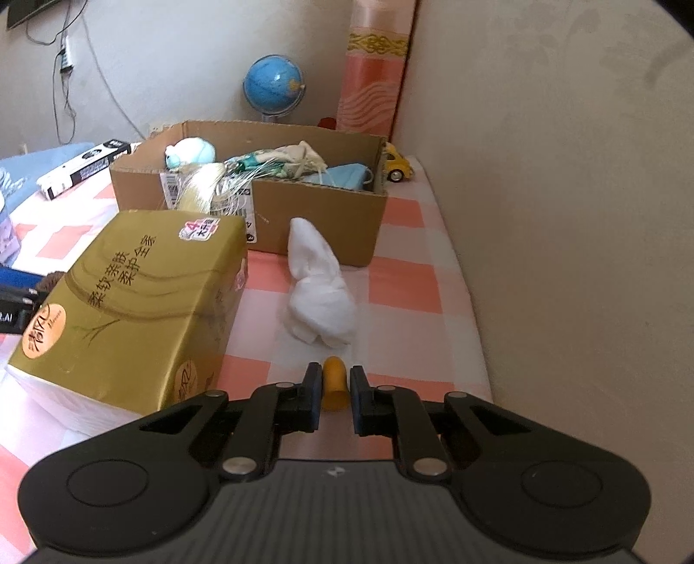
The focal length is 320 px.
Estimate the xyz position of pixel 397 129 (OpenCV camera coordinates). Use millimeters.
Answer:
(151, -411, 707)

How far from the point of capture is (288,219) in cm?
22.3

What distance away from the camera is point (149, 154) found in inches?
9.84

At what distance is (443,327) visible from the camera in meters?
0.217

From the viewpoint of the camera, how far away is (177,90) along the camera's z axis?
1007 millimetres

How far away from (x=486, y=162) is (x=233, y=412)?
0.874 ft

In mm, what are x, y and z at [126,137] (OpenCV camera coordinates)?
(-977, -744, 1133)

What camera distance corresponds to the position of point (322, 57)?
93.8cm

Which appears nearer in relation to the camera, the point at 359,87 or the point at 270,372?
the point at 270,372

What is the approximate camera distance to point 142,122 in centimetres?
109.4

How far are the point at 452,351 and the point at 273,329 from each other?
0.385 feet

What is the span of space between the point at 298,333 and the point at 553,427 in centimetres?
15.1

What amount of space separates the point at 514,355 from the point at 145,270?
0.211 m

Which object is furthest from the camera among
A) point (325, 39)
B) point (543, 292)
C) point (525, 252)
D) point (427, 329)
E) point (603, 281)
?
point (325, 39)

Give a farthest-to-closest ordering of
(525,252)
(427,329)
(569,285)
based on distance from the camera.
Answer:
(427,329) > (525,252) > (569,285)

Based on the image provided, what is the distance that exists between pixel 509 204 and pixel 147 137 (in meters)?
1.507

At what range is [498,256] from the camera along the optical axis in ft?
0.694

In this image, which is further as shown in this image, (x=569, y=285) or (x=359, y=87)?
(x=359, y=87)

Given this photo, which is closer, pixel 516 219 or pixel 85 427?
pixel 85 427

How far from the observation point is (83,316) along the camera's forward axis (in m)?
0.112

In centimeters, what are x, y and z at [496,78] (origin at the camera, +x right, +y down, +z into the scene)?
(14.3, -19.4, 21.1)

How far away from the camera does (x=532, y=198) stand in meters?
0.170

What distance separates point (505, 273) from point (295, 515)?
20.5 cm
